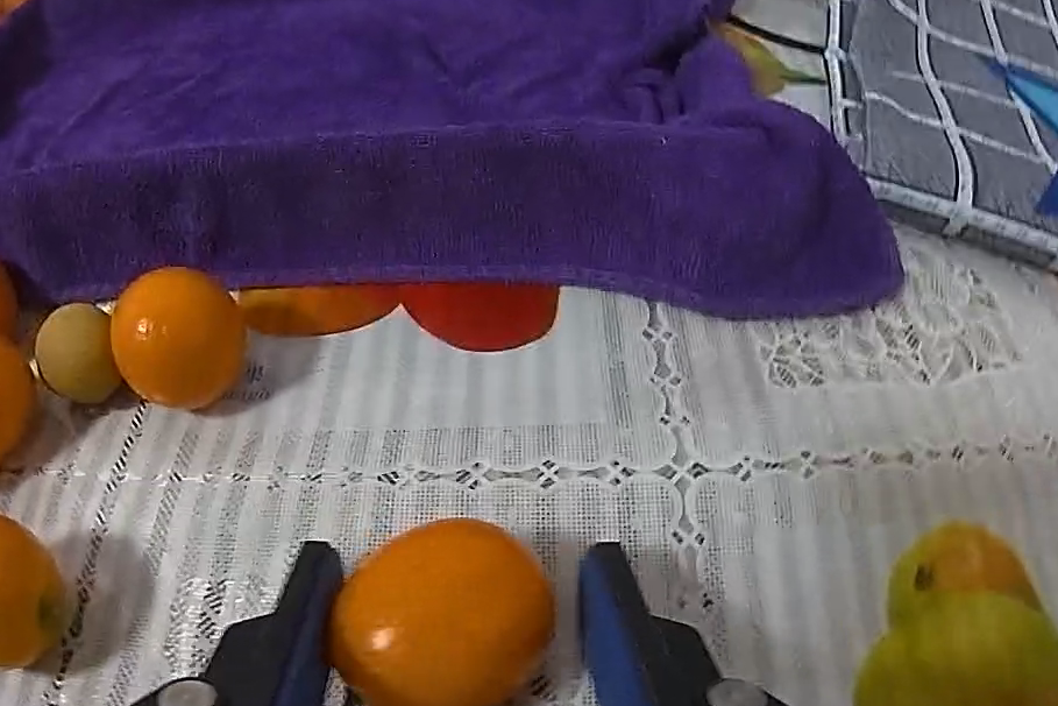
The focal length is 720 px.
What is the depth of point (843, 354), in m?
0.15
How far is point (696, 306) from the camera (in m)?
0.17
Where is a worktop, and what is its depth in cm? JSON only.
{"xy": [739, 426], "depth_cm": 14.4}
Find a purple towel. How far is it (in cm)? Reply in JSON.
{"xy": [332, 112], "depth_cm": 23.1}
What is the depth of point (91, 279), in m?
0.18
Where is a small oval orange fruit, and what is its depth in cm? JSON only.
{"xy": [442, 625], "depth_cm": 9.8}
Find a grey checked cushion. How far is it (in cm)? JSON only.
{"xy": [1030, 54], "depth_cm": 21.1}
